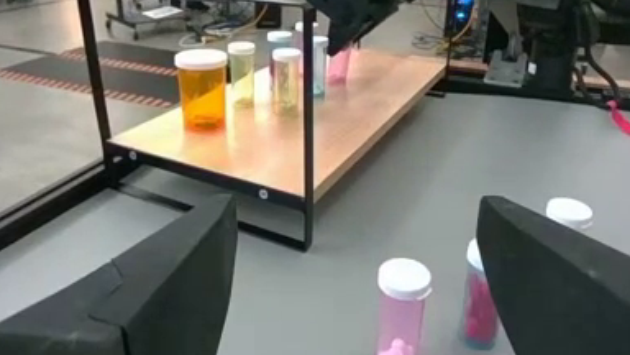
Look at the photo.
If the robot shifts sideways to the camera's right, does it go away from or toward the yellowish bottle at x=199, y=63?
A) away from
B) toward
A
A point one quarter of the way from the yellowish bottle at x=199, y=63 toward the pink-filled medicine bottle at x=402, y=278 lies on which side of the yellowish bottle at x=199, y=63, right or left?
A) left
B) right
B
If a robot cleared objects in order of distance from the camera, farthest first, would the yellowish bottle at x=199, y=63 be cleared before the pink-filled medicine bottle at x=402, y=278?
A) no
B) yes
B
